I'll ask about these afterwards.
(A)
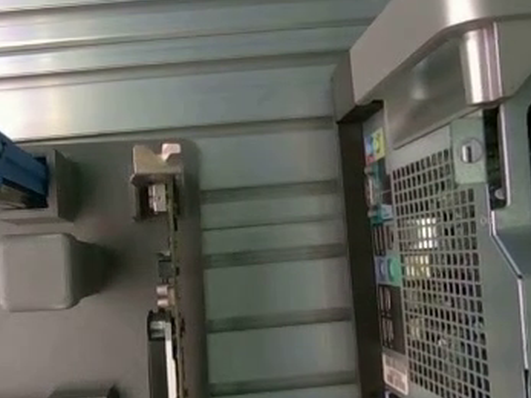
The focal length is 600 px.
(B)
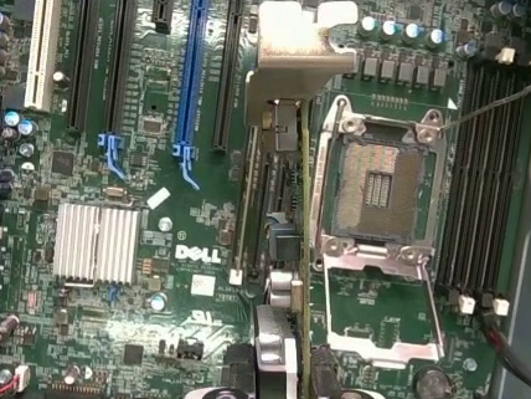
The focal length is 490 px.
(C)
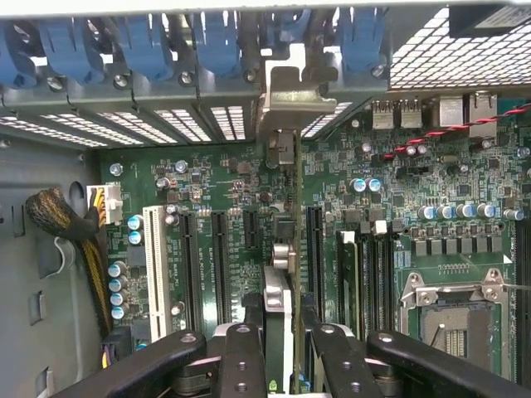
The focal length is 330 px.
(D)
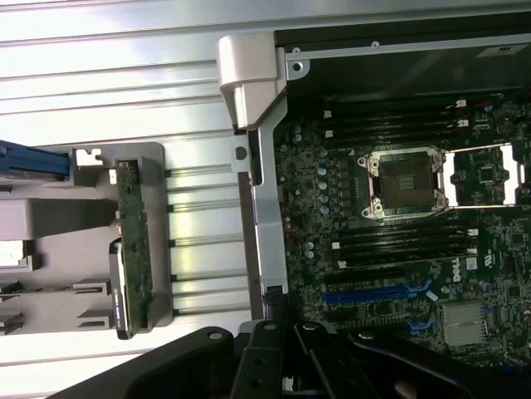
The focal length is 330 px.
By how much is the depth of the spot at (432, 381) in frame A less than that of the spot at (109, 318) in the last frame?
2.1 inches
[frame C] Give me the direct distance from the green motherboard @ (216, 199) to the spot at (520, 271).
roughly 8.4 inches
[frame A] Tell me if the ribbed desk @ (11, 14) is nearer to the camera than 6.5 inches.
no
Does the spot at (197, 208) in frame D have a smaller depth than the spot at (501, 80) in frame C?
no
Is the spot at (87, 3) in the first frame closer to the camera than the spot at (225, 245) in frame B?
no
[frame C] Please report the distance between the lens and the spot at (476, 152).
roughly 8.5 inches
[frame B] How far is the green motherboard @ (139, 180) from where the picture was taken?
roughly 10.9 inches
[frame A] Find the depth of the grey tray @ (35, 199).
roughly 12.1 inches
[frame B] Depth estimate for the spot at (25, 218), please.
roughly 10.7 inches
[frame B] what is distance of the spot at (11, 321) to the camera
roughly 10.6 inches
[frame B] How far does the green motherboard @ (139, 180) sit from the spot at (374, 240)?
roughly 5.6 inches
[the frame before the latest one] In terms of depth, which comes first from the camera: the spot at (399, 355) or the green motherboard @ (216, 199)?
the spot at (399, 355)
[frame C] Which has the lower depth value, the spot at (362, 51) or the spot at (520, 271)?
the spot at (362, 51)
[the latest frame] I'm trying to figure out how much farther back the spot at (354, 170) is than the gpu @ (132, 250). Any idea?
roughly 1.9 inches
